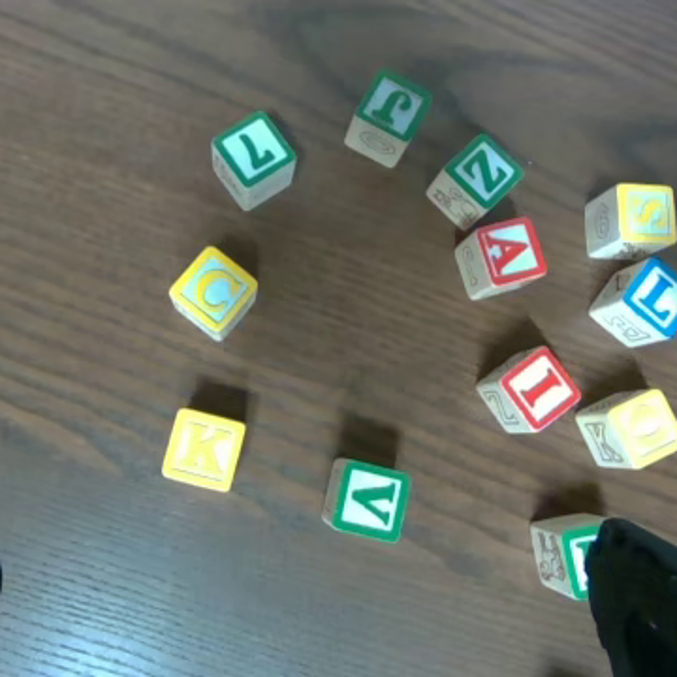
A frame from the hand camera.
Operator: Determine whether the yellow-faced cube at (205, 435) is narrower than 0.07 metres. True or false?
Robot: true
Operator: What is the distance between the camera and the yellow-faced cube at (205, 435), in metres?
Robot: approx. 0.263 metres
